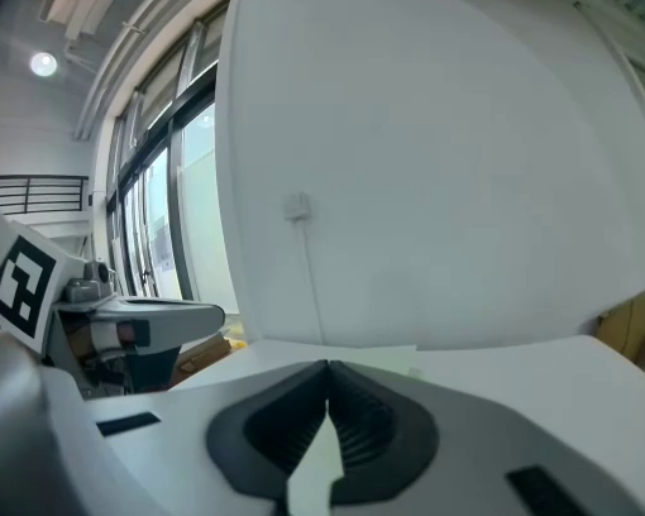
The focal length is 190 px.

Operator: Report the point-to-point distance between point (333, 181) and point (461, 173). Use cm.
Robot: The estimated distance from point (461, 173) to point (333, 181) is 40.1 cm.
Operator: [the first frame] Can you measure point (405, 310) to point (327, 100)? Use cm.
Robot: Point (327, 100) lies at a distance from point (405, 310) of about 78.5 cm.
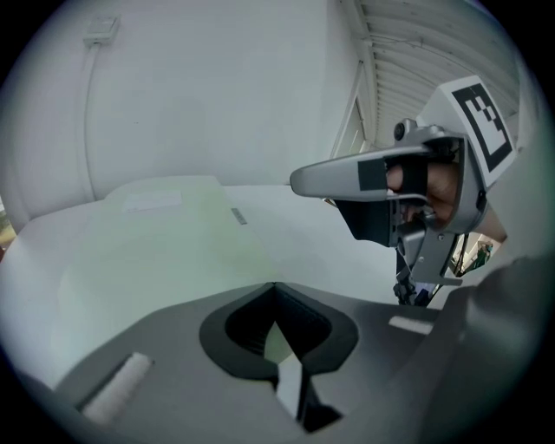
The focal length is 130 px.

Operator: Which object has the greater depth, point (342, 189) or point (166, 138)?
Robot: Out of point (342, 189) and point (166, 138), the one further from the camera is point (166, 138).
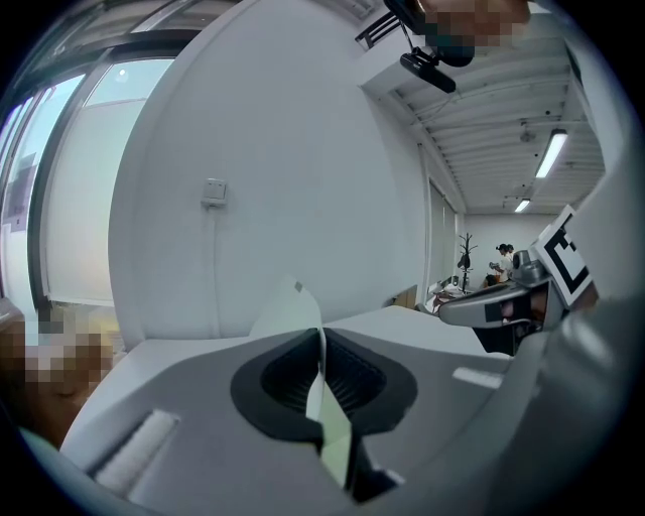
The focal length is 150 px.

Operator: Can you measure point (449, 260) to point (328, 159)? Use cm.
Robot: The distance from point (449, 260) to point (328, 159) is 407.2 cm.
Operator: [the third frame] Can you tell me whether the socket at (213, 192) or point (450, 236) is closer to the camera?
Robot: Of the socket at (213, 192) and point (450, 236), the shallower in depth is the socket at (213, 192).
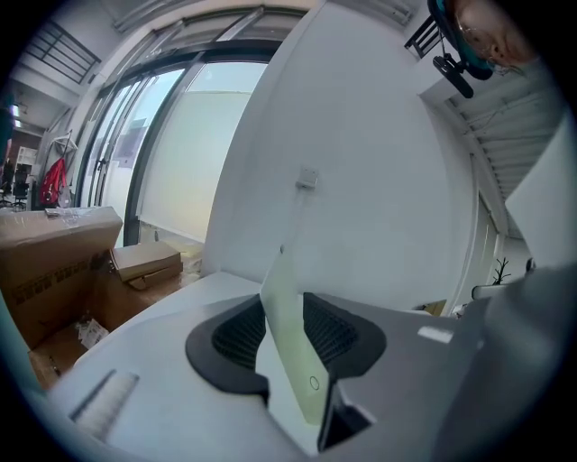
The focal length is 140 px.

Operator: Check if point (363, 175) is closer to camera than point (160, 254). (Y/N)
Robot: N
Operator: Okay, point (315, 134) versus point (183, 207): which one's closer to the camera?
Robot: Of point (315, 134) and point (183, 207), the shallower in depth is point (315, 134).
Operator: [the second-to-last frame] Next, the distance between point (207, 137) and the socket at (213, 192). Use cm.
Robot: Point (207, 137) and the socket at (213, 192) are 23.7 cm apart.
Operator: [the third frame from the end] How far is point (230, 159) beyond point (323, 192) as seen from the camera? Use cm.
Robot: The difference in camera distance, point (230, 159) minus point (323, 192), is 43.4 cm.
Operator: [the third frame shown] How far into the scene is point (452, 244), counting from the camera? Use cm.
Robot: Seen from the camera, point (452, 244) lies at a depth of 340.6 cm.
